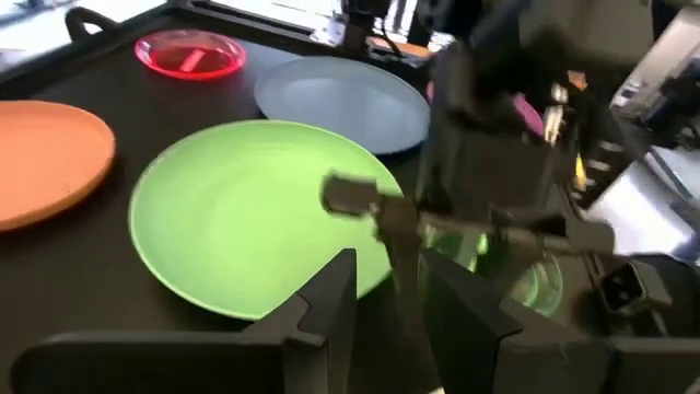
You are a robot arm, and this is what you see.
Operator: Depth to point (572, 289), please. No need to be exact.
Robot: about 0.39 m
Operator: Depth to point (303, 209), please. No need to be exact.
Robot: about 0.39 m
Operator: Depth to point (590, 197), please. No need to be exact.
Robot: about 0.76 m
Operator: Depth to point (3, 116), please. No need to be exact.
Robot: about 0.38 m
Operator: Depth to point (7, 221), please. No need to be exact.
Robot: about 0.29 m
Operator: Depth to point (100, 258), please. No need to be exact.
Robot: about 0.31 m
